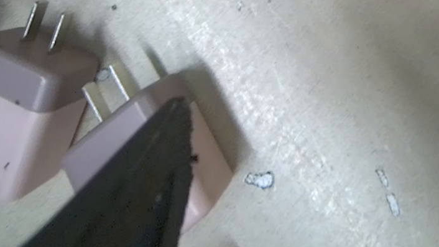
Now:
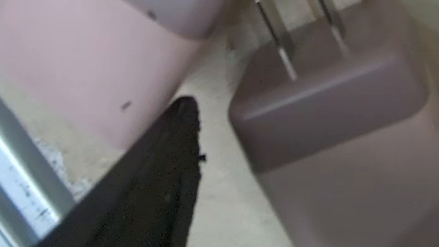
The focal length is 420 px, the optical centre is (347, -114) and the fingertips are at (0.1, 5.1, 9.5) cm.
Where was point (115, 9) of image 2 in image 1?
[1, 105]
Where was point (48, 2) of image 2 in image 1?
out of view
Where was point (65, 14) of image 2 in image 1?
out of view
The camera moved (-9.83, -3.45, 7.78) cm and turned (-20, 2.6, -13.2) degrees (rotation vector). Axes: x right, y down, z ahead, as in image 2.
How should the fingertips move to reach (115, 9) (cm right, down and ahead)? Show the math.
Match in image 1: (1, 105)
Lens distortion: small
Corrected for the turn = (1, 105) rotated by (20, -2.6, 13.2) degrees = (-26, -132)
Disparity in x = -26 − 115 = -141 px
Pixels from centre = -26 − 347 = -373 px
Depth = (focal length × move right − pixels from centre × move ahead) / disparity = (420 × (-9.83) − (-373) × 7.78) / (-141) = (-4128.6 − (-2901.94)) / (-141) = -1226.66 / (-141) = 8.7 cm
Right of the camera ≈ -4.8 cm
Down from the camera ≈ 2.4 cm
Offset = (right, down, depth) − fingertips = (-4.8, 2.4, 8.7) − (0.1, 5.1, 9.5) = (-4.9, -2.7, -0.8) cm
Between the fingers? no
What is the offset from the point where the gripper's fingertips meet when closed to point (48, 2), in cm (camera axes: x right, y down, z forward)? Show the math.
Match in image 1: out of view, so can't triangulate
Estimated depth ≈ 8.4 cm
Right of the camera = (x − centre x) × depth / focal length = (48 − 347) × 8.4 / 420 = -6.0 cm
Down from the camera = (y − centre y) × depth / focal length = (2 − (-114)) × 8.4 / 420 = 2.3 cm
Offset = (right, down, depth) − fingertips = (-6.0, 2.3, 8.4) − (0.1, 5.1, 9.5) = (-6.1, -2.8, -1.1) cm
Between the fingers? no
